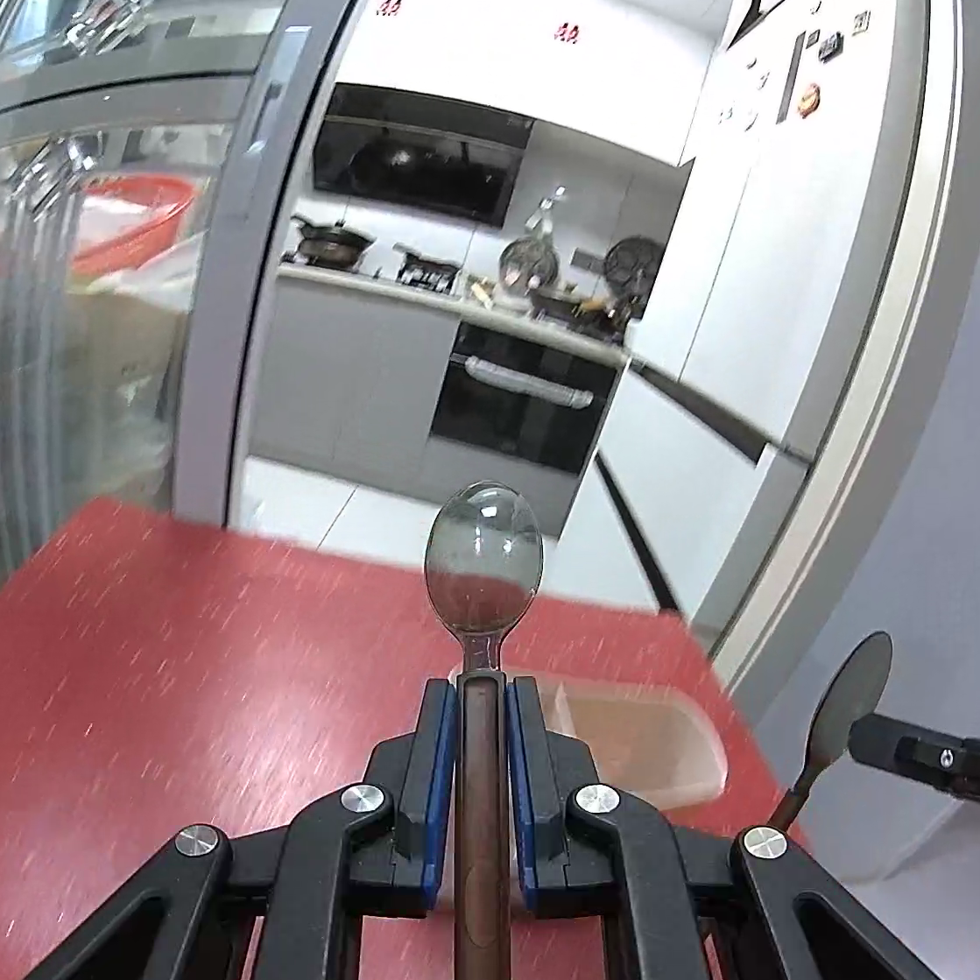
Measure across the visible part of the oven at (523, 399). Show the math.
True size ≈ 43.5 cm
Edge pixels: (508, 457), (539, 343)
Size in the image = sqrt((539 - 508)^2 + (457 - 343)^2) = 118 px
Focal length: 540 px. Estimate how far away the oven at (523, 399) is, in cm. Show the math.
Depth = focal length * true size / size in the image = 540 * 43.5 / 118 = 199.1 cm
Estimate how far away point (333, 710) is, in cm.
39.0
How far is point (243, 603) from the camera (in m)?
0.46
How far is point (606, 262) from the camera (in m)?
2.06
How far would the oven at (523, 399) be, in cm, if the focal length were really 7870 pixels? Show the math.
Depth = focal length * true size / size in the image = 7870 * 43.5 / 118 = 2901.2 cm
